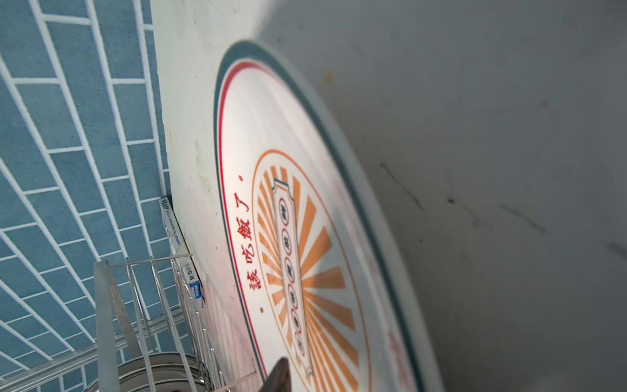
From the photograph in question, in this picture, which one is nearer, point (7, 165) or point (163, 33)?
point (163, 33)

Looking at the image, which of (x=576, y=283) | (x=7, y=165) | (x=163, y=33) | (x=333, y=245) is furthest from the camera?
(x=7, y=165)

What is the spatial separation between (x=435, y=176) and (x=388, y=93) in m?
0.025

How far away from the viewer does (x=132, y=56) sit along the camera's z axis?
367mm

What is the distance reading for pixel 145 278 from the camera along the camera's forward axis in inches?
27.44

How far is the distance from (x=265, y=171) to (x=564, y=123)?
4.22 inches

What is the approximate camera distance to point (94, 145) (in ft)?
1.378

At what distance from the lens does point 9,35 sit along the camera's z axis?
30.9 centimetres

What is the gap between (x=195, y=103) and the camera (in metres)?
0.249

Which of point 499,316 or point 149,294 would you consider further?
point 149,294

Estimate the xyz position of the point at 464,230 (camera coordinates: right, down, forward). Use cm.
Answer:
(3.7, 0.8, 6.4)

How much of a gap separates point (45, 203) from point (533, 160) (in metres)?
0.581

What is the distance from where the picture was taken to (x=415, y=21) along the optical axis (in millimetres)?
65

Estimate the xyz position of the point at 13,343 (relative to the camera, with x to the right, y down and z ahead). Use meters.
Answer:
(-0.607, 0.282, 0.626)

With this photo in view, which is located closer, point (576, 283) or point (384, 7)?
point (576, 283)

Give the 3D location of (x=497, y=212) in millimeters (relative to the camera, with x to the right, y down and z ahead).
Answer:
(40, 3, 57)

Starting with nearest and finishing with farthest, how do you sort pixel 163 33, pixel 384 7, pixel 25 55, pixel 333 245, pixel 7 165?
pixel 384 7
pixel 333 245
pixel 163 33
pixel 25 55
pixel 7 165

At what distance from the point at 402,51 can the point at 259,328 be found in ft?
0.605

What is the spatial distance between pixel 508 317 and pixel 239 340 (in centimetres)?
31.0

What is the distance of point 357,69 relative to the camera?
3.29 inches

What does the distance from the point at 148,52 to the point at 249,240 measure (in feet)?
1.026

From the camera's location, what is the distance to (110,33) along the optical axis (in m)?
0.343

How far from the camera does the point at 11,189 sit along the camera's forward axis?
0.409 meters
